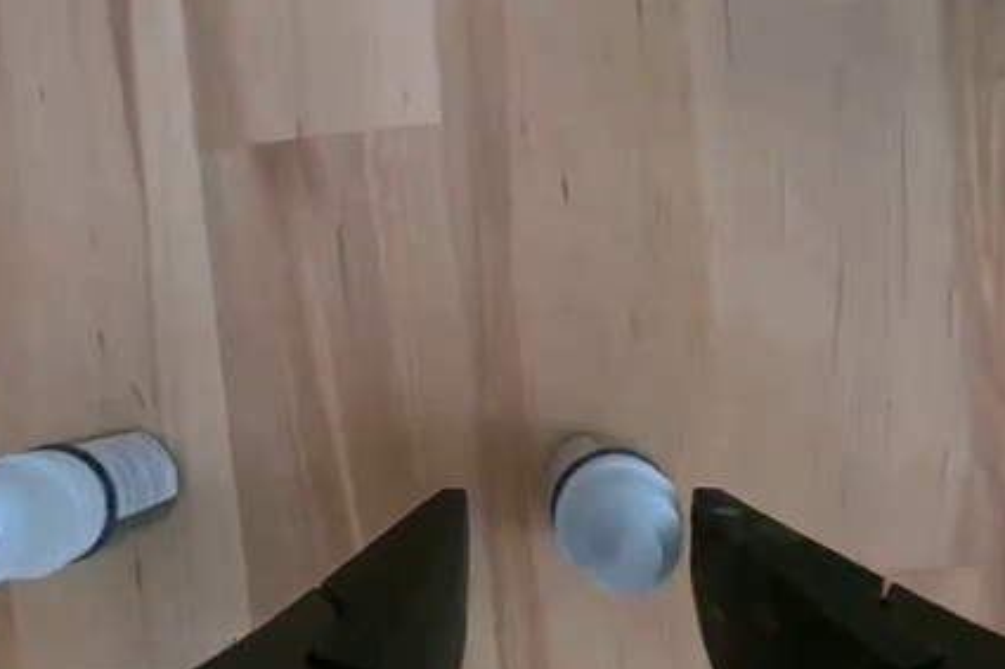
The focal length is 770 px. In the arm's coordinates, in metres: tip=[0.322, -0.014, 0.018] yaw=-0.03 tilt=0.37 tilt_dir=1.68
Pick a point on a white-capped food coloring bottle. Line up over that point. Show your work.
White-capped food coloring bottle: at (613, 511)
Going straight down, the gripper lands at: (585, 518)
Offset right in the image: about 0.003 m
Offset up in the image: about 0.002 m
Image right, in the arm's axes = (cos(yaw), sin(yaw)) = (cos(-0.03), sin(-0.03)) = (1.000, -0.030)
Image up, in the arm's axes = (-sin(yaw), cos(yaw)) = (0.030, 1.000)
Move = offset right * image right + offset up * image up = 0.003 * (1.000, -0.030) + 0.002 * (0.030, 1.000) = (0.003, 0.002) m
Target = tip + move = (0.322, -0.014) + (0.003, 0.002) = (0.325, -0.012) m
Distance to move = sqrt(0.003^2 + 0.002^2) = 0.004 m
Lined up to begin with (within 0.02 m)? 0.004 < 0.02, so yes
